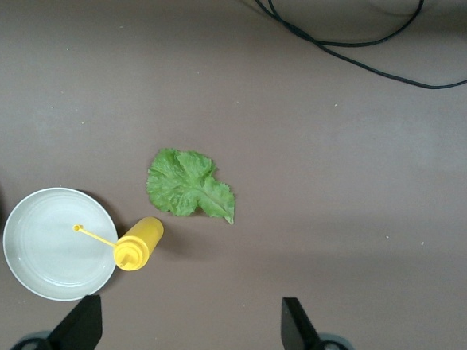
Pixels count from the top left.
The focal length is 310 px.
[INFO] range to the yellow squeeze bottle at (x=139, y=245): 40.6 centimetres.
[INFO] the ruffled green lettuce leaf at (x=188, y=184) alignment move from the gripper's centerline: 3.0 centimetres to the left, then 3.0 centimetres up.
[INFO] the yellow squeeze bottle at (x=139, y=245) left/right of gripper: Left.
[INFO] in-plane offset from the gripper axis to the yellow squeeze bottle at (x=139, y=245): 8.5 centimetres to the left, then 3.8 centimetres down.
